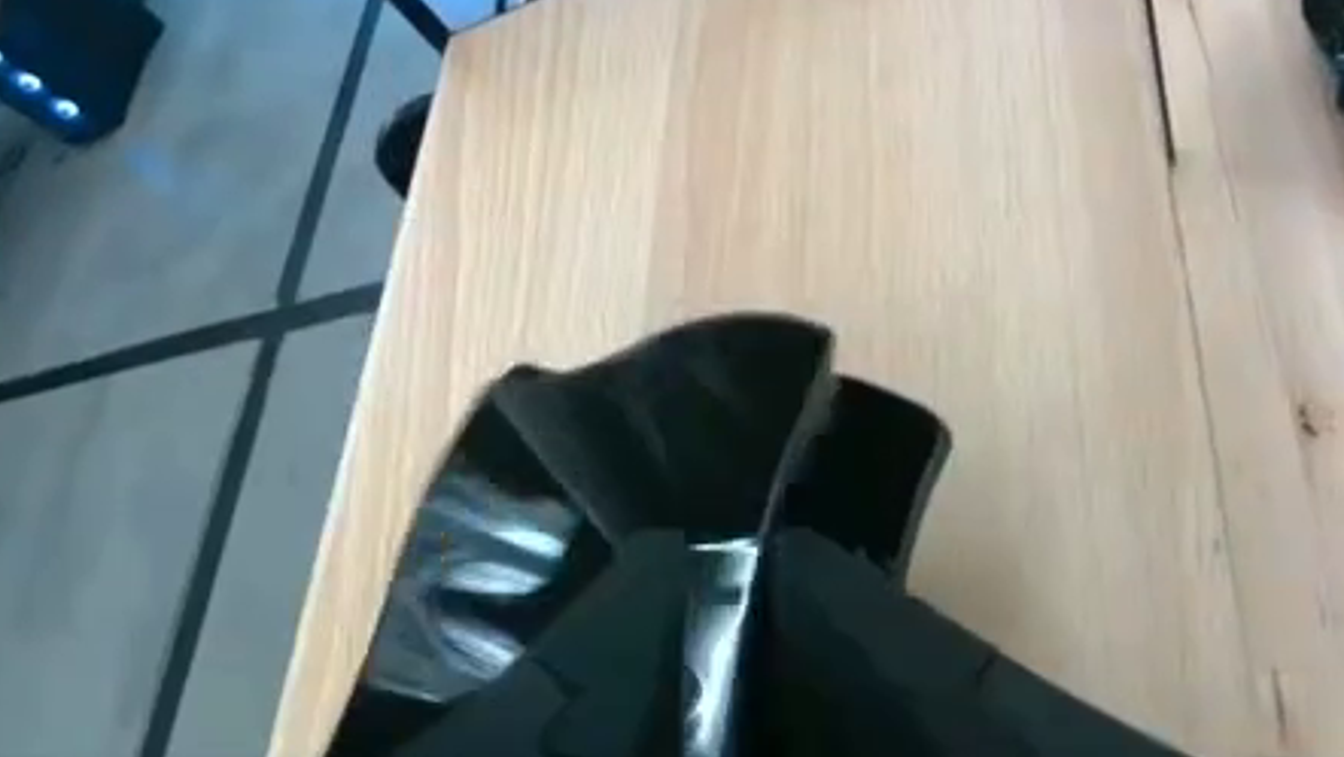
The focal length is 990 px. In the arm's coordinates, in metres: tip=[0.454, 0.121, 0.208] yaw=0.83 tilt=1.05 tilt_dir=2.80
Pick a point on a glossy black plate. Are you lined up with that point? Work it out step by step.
Glossy black plate: pixel (637, 445)
Where the gripper would land if it went straight down: (733, 579)
Offset right in the image ~ -0.015 m
Offset up in the image ~ 0.024 m
Image right, in the arm's axes = (cos(yaw), sin(yaw)) = (cos(0.83), sin(0.83)) = (0.675, 0.738)
Image up, in the arm's axes = (-sin(yaw), cos(yaw)) = (-0.738, 0.675)
Move = offset right * image right + offset up * image up = -0.015 * (0.675, 0.738) + 0.024 * (-0.738, 0.675) = (-0.028, 0.005) m
Target = tip + move = (0.454, 0.121) + (-0.028, 0.005) = (0.426, 0.126) m
Distance to move = sqrt((-0.028)**2 + 0.005**2) = 0.028 m
Lined up (within 0.02 m)? 0.028 >= 0.02, so no
